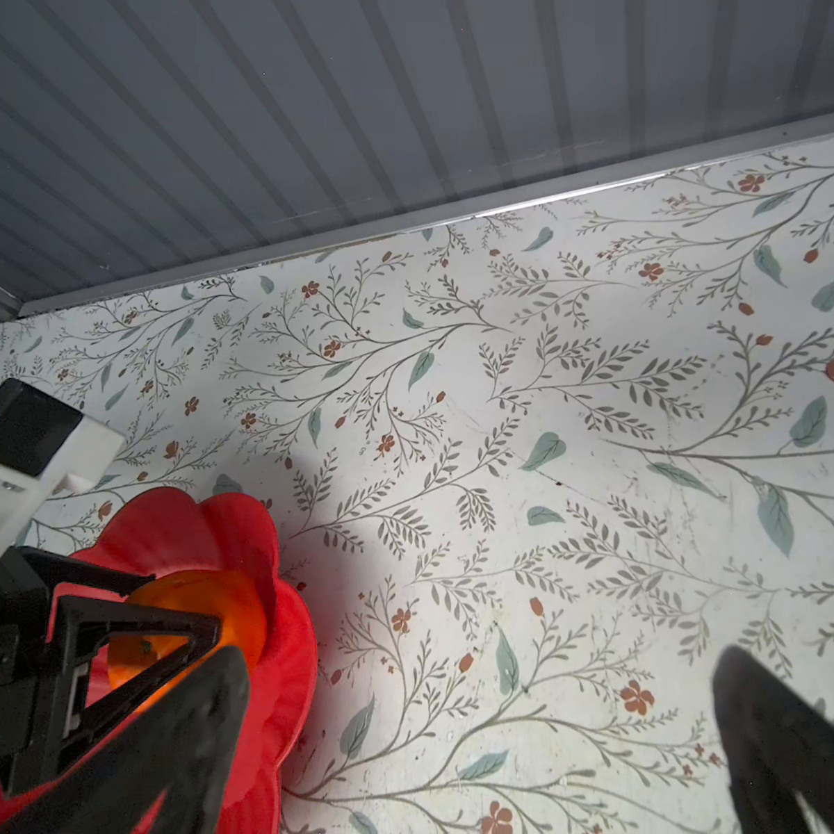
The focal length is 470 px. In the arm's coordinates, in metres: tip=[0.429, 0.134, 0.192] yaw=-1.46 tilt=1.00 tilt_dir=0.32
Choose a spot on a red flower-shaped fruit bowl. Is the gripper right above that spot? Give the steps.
Red flower-shaped fruit bowl: pixel (165, 534)
Where the gripper would land: (584, 677)
Error right in the picture ≈ -0.274 m
Error up in the picture ≈ 0.085 m
Picture right, in the arm's axes = (cos(yaw), sin(yaw)) = (cos(-1.46), sin(-1.46)) = (0.111, -0.994)
Picture up, in the arm's axes = (-sin(yaw), cos(yaw)) = (0.994, 0.111)
Move = error right · picture right + error up · picture up = -0.274 · (0.111, -0.994) + 0.085 · (0.994, 0.111) = (0.054, 0.282) m
New position = tip + move = (0.429, 0.134) + (0.054, 0.282) = (0.483, 0.416) m
Distance to move = √(0.054² + 0.282²) = 0.287 m
Lined up (within 0.02 m)? 0.287 ≥ 0.02, so no
